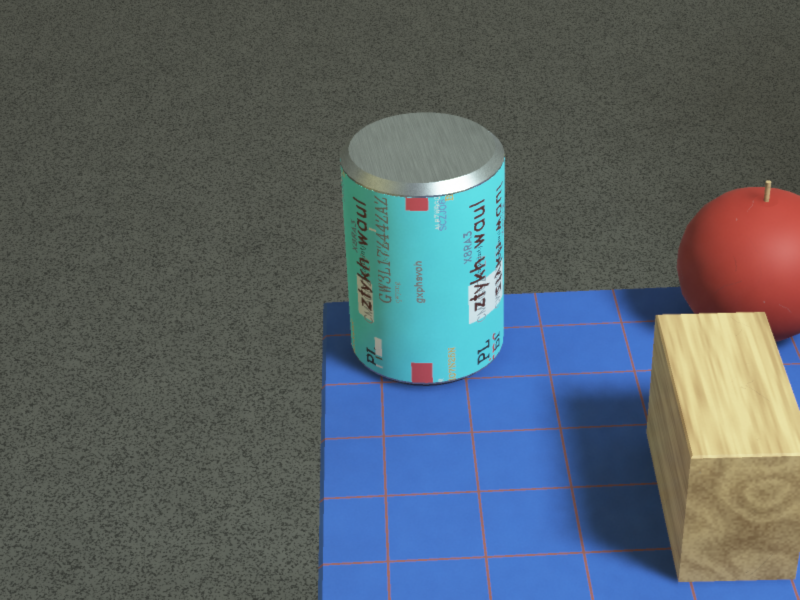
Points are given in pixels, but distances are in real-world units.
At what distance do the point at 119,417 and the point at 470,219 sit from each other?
1557mm

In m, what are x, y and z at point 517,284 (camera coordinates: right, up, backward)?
(0.187, 0.025, -2.389)

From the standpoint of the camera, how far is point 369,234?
0.667 meters

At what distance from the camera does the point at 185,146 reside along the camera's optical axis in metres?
2.805

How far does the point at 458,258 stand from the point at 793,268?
0.505ft

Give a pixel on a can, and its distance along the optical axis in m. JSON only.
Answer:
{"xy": [424, 246], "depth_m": 0.660}

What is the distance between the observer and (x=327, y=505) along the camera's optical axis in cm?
64.2

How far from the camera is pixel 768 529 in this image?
581 millimetres

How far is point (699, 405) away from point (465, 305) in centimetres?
13.6

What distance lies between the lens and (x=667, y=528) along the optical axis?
62.1cm

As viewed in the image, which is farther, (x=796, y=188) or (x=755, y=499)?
(x=796, y=188)

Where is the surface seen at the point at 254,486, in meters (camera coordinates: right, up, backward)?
(-0.195, -0.249, -2.010)

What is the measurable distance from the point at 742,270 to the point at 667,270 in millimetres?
1743

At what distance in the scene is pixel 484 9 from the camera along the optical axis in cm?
327.9

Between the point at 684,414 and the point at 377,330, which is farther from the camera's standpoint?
the point at 377,330

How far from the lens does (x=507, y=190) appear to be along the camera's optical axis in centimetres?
263.3

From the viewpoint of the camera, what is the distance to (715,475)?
0.566 meters

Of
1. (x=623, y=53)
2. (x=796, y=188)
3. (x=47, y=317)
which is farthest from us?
(x=623, y=53)
